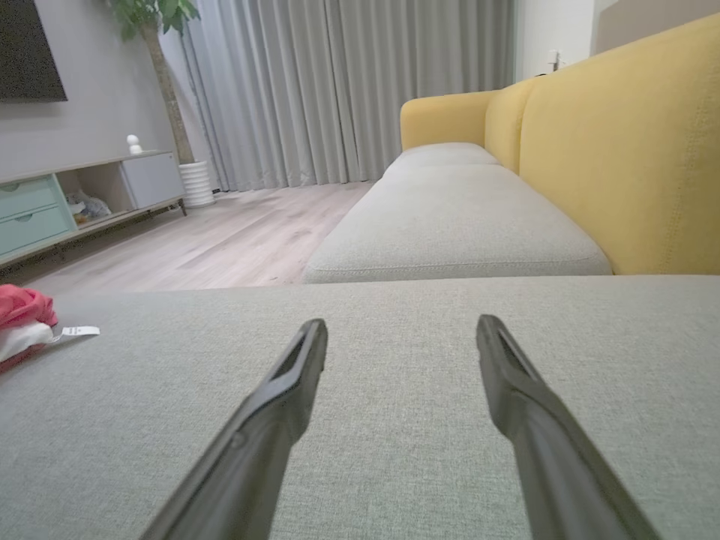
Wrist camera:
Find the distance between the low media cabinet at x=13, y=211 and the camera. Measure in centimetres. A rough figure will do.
around 190 centimetres
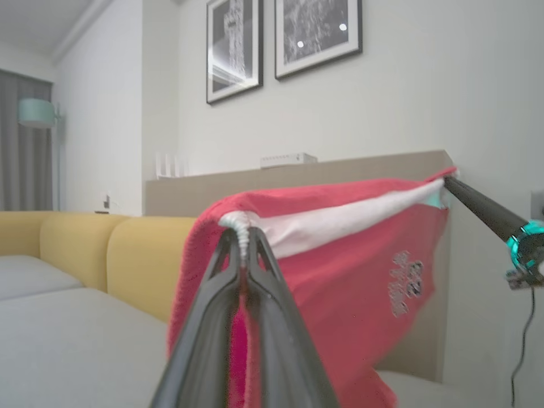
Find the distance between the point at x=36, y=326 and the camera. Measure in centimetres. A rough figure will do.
around 72 centimetres
